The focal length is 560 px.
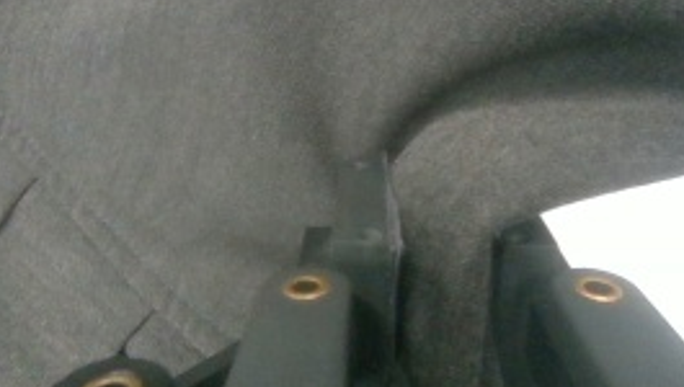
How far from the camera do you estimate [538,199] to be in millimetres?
84

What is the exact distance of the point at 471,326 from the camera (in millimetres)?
86

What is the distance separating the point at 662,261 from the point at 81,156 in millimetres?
194

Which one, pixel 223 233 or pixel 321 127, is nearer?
pixel 321 127

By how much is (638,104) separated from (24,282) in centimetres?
18.1

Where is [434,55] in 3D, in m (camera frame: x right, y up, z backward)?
(0.017, 0.025, -0.101)

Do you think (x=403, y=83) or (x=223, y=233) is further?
(x=223, y=233)

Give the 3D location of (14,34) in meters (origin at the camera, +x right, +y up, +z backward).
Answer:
(-0.115, 0.056, -0.198)

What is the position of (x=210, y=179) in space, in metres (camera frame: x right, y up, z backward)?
(-0.038, 0.004, -0.166)

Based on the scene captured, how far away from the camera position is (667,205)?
18.4 cm

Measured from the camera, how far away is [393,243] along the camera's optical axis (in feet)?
0.271

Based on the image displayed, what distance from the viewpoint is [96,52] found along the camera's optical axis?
0.580 feet

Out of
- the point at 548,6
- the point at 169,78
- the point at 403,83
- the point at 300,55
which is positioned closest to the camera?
the point at 548,6

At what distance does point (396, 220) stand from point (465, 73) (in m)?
0.030

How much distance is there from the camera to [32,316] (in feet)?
0.584

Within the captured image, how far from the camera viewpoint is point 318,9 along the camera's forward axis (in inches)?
4.81

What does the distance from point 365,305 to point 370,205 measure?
0.056 feet

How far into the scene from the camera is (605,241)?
0.611ft

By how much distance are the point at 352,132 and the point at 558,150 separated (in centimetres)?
5.2

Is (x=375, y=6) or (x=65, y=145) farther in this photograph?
(x=65, y=145)

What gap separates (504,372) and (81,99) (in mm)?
159

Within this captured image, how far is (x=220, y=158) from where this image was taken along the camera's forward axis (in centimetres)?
16.3

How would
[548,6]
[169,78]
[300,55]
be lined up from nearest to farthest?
[548,6] → [300,55] → [169,78]
